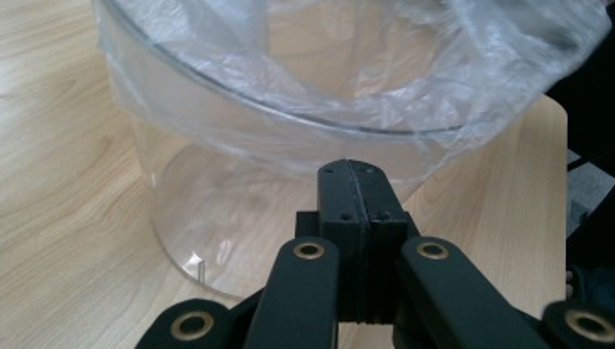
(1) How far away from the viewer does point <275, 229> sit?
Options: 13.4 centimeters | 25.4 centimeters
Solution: 25.4 centimeters
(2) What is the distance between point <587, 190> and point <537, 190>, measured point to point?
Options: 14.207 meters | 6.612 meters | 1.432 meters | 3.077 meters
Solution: 1.432 meters
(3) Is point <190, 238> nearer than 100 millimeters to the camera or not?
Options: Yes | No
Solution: No
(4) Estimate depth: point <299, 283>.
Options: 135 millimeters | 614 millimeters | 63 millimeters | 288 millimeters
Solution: 63 millimeters
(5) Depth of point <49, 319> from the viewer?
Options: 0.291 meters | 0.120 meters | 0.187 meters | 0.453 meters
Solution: 0.187 meters
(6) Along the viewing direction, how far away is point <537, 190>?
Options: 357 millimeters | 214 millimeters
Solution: 357 millimeters
